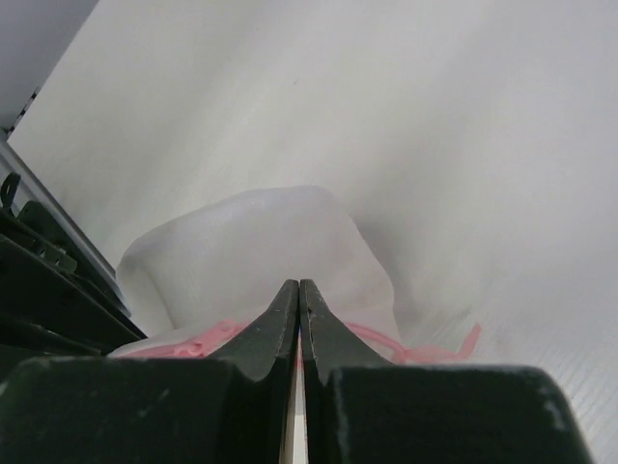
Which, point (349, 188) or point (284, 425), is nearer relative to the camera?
point (284, 425)

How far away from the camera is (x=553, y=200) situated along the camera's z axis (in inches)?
10.64

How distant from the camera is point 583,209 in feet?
0.861

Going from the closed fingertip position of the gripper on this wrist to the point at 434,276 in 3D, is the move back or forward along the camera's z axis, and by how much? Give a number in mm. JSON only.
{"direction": "forward", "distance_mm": 142}

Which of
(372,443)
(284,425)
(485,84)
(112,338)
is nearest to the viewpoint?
(372,443)

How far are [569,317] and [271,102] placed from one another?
0.310m

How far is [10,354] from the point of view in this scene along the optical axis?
0.429 ft

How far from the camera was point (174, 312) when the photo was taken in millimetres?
207

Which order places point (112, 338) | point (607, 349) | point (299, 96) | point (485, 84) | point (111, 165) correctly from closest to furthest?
point (112, 338)
point (607, 349)
point (485, 84)
point (299, 96)
point (111, 165)

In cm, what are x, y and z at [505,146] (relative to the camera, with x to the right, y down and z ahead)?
(15.1, -6.8, 28.9)

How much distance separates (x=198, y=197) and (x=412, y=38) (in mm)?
253

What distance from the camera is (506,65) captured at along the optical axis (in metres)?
0.300

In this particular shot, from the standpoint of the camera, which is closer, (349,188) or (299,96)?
(349,188)

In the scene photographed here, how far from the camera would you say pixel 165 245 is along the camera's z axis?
0.209m

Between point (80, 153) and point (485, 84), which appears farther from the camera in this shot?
point (80, 153)

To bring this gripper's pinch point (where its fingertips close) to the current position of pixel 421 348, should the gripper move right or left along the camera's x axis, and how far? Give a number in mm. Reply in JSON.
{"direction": "right", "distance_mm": 88}

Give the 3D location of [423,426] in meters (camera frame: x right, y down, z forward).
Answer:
(0.009, 0.016, 0.031)

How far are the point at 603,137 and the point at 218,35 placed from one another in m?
0.380

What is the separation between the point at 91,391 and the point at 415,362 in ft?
0.905

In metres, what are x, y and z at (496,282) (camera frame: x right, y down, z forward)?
(0.137, 0.035, 0.274)

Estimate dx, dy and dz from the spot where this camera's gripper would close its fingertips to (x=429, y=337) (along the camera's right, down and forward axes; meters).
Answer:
(0.094, 0.057, 0.135)

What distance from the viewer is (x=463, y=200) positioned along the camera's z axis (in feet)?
0.962

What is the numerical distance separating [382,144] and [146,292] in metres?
0.222

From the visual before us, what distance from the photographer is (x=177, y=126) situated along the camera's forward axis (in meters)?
0.418

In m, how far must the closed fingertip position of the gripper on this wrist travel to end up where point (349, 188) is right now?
0.195

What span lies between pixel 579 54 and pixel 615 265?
0.522 ft

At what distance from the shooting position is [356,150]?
0.334m
